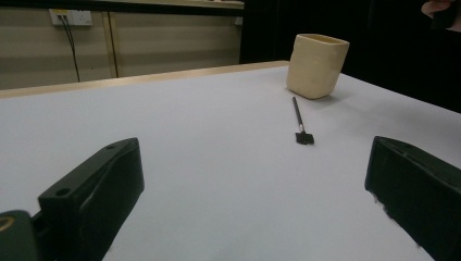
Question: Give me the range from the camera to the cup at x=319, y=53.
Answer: Roughly 42.2 cm.

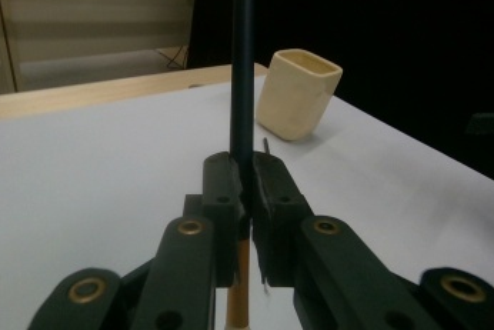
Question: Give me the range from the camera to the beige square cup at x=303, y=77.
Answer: Roughly 40.2 cm.

